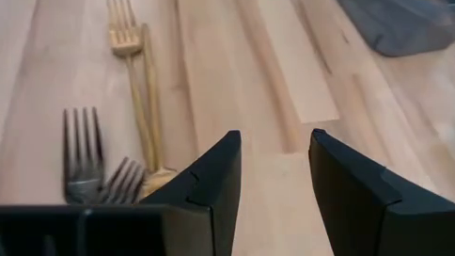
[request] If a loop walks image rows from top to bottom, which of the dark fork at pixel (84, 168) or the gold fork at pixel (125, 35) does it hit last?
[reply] the dark fork
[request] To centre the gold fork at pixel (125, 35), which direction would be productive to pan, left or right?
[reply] left
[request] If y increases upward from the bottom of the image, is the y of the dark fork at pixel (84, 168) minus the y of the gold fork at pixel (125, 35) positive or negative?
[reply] negative
